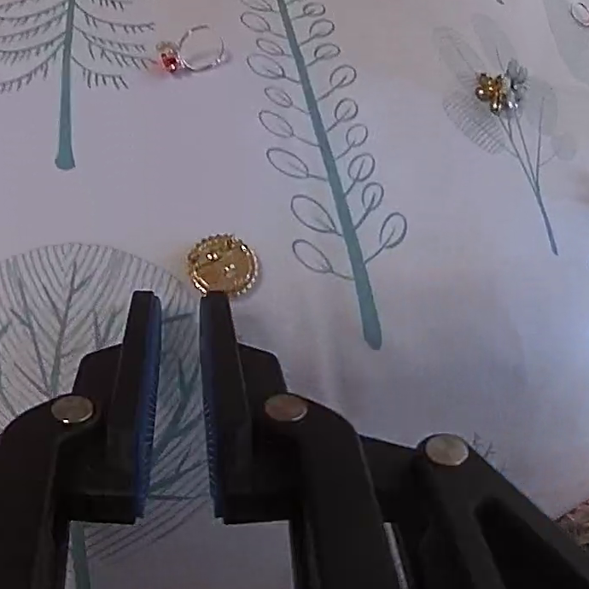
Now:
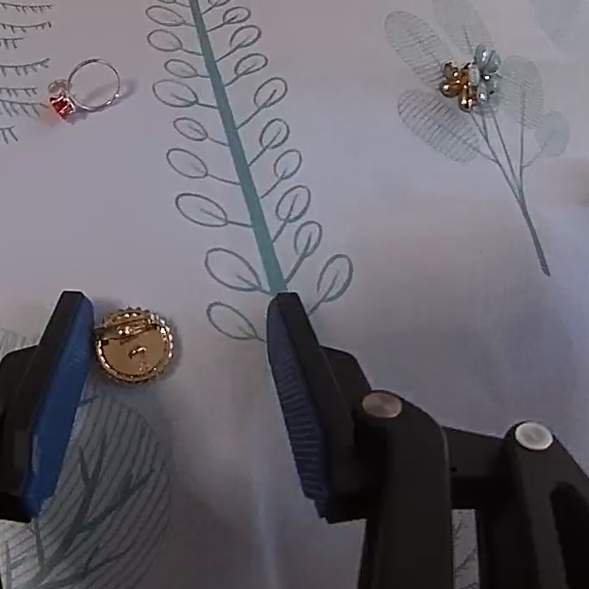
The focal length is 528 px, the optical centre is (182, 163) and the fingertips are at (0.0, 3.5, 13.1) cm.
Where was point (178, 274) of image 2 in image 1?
[267, 213]
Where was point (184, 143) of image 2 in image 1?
[273, 108]
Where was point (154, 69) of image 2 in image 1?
[248, 44]
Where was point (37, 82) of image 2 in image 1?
[144, 40]
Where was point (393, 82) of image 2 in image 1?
[439, 82]
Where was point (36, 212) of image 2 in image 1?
[145, 150]
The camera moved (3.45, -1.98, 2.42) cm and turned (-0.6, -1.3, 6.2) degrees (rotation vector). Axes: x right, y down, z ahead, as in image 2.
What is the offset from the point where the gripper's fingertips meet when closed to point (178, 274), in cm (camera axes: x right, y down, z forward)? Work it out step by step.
Same point in image 1: (267, 213)
Lens distortion: small
Corrected for the turn = (267, 213) rotated by (0.6, 1.3, -6.2) degrees = (284, 197)
Disparity in x = 284 - 178 = 106 px
Pixels from centre = 284 - 182 = 102 px
Depth = (focal length * move right - pixels from centre * move ahead) / disparity = (528 * 3.45 - 102 * 2.42) / 106 = (1821.6 - 246.84) / 106 = 1574.76 / 106 = 14.9 cm
Right of the camera = (x - centre x) * depth / focal length = (178 - 182) * 14.9 / 528 = -0.1 cm
Down from the camera = (y - centre y) * depth / focal length = (274 - 163) * 14.9 / 528 = 3.1 cm
From the fingertips = (right, down, depth) - fingertips = (-0.1, 3.1, 14.9) - (0.0, 3.5, 13.1) = (-0.1, -0.4, 1.8) cm
Would closing now pinch that exact spot? no
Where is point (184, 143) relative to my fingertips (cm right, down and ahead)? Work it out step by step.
Same point in image 1: (273, 108)
Lens distortion: small
Corrected for the turn = (273, 108) rotated by (0.6, 1.3, -6.2) degrees = (279, 92)
Disparity in x = 279 - 184 = 95 px
Pixels from centre = 279 - 182 = 97 px
Depth = (focal length * move right - pixels from centre * move ahead) / disparity = (528 * 3.45 - 97 * 2.42) / 95 = (1821.6 - 234.74) / 95 = 1586.86 / 95 = 16.7 cm
Right of the camera = (x - centre x) * depth / focal length = (184 - 182) * 16.7 / 528 = 0.1 cm
Down from the camera = (y - centre y) * depth / focal length = (143 - 163) * 16.7 / 528 = -0.6 cm
From the fingertips = (right, down, depth) - fingertips = (0.1, -0.6, 16.7) - (0.0, 3.5, 13.1) = (0.1, -4.1, 3.6) cm
Would closing now pinch that exact spot? no
